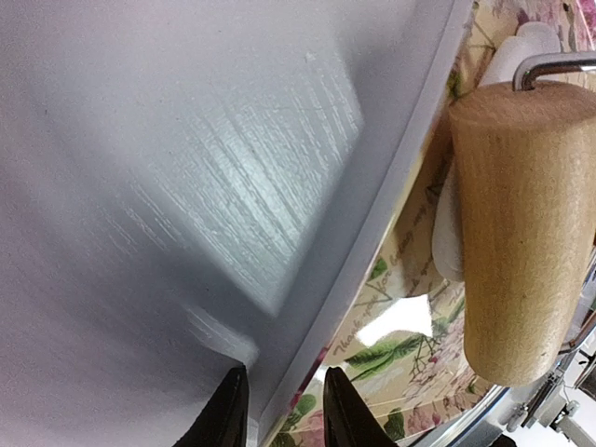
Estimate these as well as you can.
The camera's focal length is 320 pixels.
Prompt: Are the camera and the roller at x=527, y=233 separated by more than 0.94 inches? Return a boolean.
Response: true

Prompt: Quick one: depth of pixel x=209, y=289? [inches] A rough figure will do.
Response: 3 inches

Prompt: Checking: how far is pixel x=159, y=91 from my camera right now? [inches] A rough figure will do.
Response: 2 inches

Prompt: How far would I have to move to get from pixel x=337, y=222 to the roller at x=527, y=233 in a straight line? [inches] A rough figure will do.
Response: 2 inches

